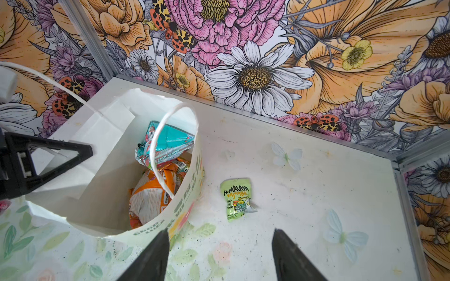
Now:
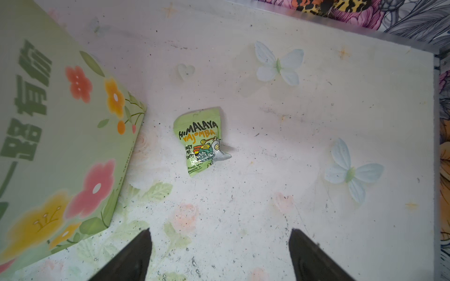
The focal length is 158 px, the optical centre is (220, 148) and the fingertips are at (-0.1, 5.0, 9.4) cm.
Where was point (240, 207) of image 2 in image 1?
[262, 251]
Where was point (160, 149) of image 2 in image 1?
[210, 200]
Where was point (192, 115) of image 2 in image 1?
[232, 181]
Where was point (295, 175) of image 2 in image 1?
[301, 232]
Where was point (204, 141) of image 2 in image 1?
[240, 198]
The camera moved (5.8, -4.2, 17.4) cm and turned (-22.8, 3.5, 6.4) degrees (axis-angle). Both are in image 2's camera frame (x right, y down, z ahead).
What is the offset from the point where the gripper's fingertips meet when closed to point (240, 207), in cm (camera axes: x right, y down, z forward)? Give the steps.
In image 1: (262, 251)
Lens distortion: small, but non-square pixels can throw off triangulation
Estimated depth ≈ 27.8 cm
Right of the camera ≈ 3.6 cm
Down from the camera ≈ 9.7 cm
From the fingertips = (right, down, depth) - fingertips = (3.6, 9.7, 27.8) - (-0.1, 5.0, 9.4) = (3.7, 4.7, 18.4) cm
Between the fingers? no
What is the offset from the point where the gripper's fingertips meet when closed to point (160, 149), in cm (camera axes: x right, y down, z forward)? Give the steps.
In image 1: (210, 200)
Lens distortion: small
Without the rotation = (210, 200) rotated by (22.8, -3.5, -6.4) degrees = (203, 137)
Parallax in x = 203 - 160 = 43 px
Pixels from centre = 203 - 220 = -17 px
Depth = (focal length × move right - pixels from centre × move ahead) / parallax = (158 × 5.8 - (-17) × 17.4) / 43 = (916.4 - (-295.8)) / 43 = 1212.2 / 43 = 28.2 cm
Right of the camera ≈ -10.7 cm
Down from the camera ≈ 0.0 cm
From the fingertips = (right, down, depth) - fingertips = (-10.7, 0.0, 28.2) - (-0.1, 5.0, 9.4) = (-10.6, -5.0, 18.8) cm
Between the fingers? no
